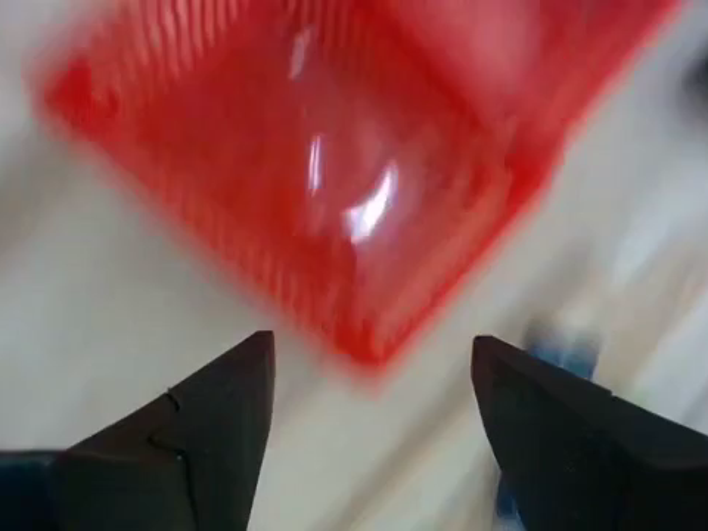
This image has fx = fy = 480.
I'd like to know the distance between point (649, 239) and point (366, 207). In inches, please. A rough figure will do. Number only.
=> 6
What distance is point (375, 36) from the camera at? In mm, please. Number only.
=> 216
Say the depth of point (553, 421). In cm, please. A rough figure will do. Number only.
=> 8
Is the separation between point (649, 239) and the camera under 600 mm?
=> Yes.
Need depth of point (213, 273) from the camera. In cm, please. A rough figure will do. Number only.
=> 21
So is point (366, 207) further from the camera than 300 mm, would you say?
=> No.
